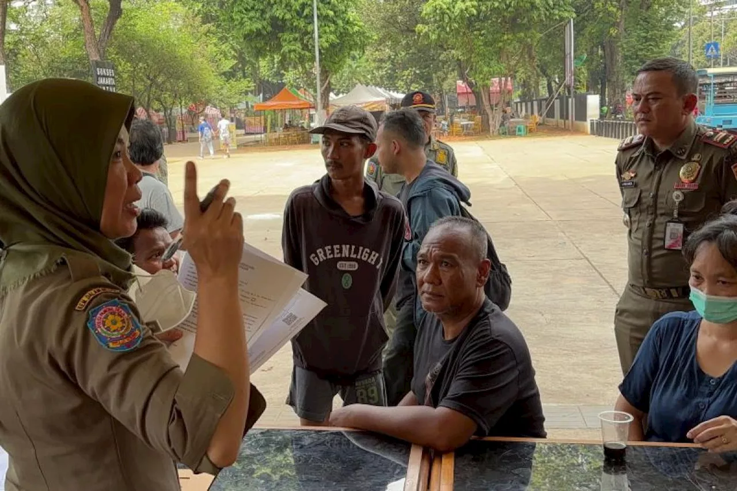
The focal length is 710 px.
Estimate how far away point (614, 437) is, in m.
1.699
